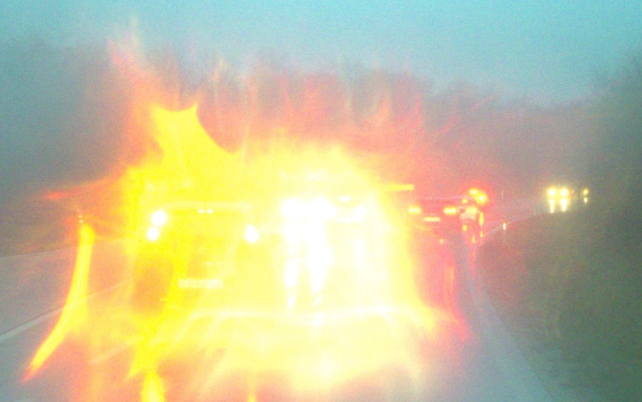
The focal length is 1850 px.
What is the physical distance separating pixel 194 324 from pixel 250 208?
1.46m

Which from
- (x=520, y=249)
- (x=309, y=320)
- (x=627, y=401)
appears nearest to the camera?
(x=627, y=401)

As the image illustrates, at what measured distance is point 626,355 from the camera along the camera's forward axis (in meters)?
17.7

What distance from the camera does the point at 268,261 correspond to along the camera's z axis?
69.1 ft

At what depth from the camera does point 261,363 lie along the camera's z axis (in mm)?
20999

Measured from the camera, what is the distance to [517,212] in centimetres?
5563

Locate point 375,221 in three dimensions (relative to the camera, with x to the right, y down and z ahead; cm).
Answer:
(215, 77, 7247)

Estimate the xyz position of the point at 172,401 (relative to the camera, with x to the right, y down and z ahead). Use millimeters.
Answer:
(-1686, 2260, 21039)

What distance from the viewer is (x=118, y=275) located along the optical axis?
20834mm

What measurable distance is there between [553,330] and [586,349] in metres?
3.71

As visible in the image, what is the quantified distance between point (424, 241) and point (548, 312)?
32349 mm

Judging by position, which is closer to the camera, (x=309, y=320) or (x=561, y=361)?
(x=561, y=361)

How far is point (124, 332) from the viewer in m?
21.0

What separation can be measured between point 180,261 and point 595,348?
5016mm

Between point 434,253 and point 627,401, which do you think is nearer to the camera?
point 627,401

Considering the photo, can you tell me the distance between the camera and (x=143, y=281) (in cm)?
2089

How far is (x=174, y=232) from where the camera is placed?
21083mm

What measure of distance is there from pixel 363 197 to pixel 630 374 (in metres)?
56.0

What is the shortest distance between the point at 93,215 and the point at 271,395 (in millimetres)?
37130

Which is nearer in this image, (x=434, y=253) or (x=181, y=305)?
(x=181, y=305)

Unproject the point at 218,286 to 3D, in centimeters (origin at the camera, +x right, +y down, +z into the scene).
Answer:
(-117, 96, 2099)

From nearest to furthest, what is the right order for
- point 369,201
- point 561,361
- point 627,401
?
point 627,401
point 561,361
point 369,201

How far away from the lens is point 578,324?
73.5ft
